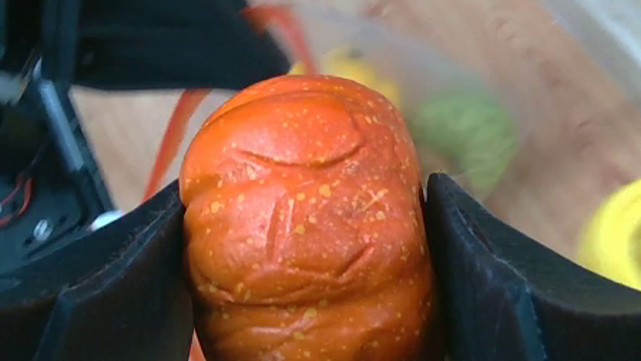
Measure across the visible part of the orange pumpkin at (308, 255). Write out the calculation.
Actual span ≈ 4.7 cm
Edge pixels: (188, 272), (424, 239)
Span in the image = √((424 - 188)² + (272 - 239)²) = 238 px
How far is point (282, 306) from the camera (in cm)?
10.0
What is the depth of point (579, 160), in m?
0.43
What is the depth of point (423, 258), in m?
0.11
